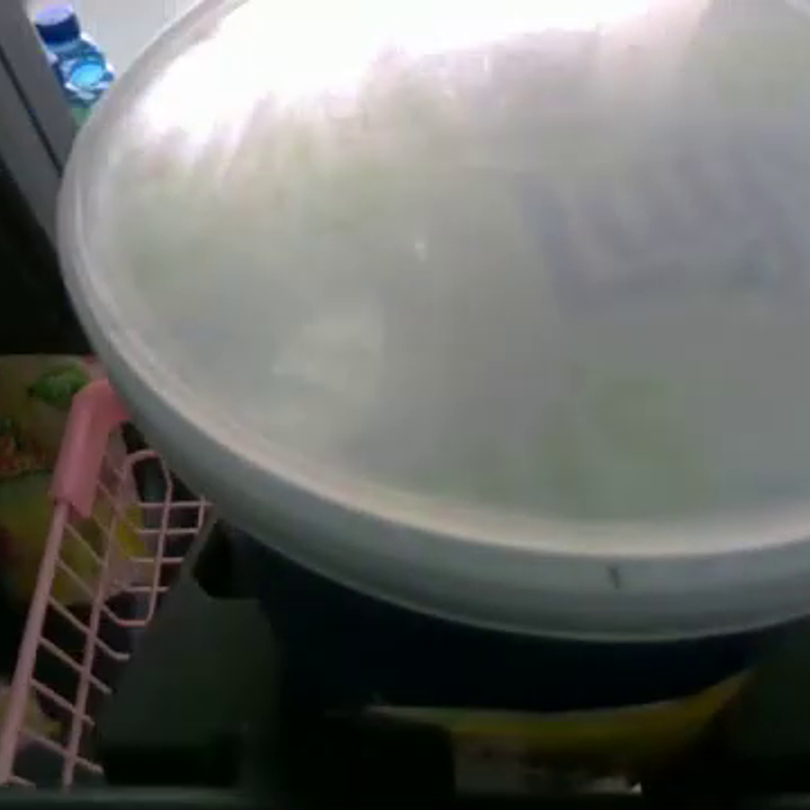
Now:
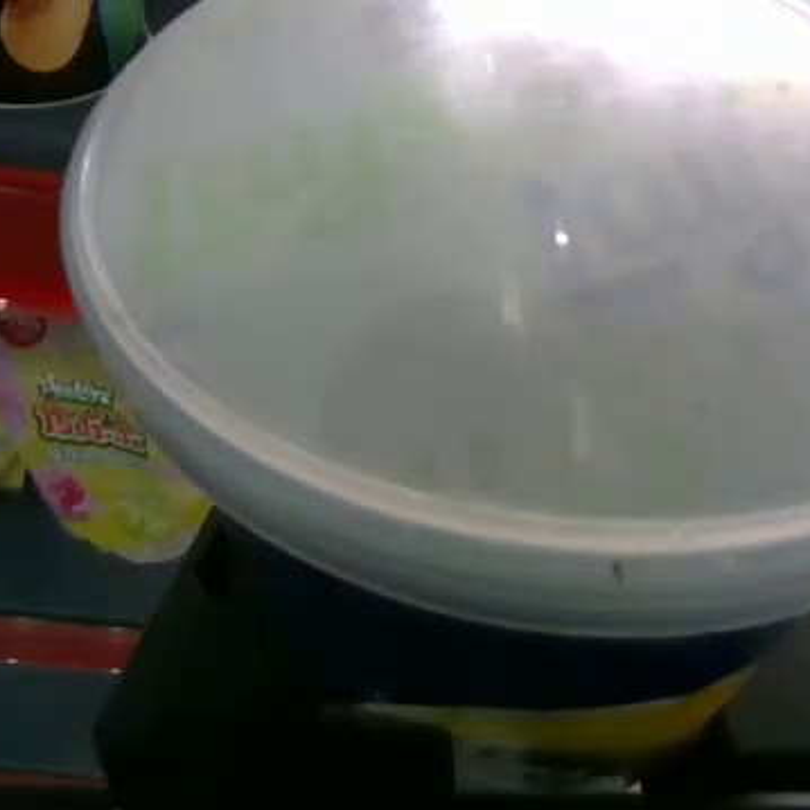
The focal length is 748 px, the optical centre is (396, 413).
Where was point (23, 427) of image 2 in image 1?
out of view
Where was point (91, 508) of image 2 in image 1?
out of view
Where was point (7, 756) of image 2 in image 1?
out of view
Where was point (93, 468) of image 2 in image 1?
out of view
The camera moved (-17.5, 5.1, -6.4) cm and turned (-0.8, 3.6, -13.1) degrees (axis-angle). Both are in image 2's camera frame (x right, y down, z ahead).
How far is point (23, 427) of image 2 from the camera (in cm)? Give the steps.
Same point in image 1: out of view, so can't triangulate
Estimated depth ≈ 48.3 cm
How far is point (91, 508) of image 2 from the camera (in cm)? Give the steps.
Same point in image 1: out of view, so can't triangulate
Estimated depth ≈ 51.5 cm
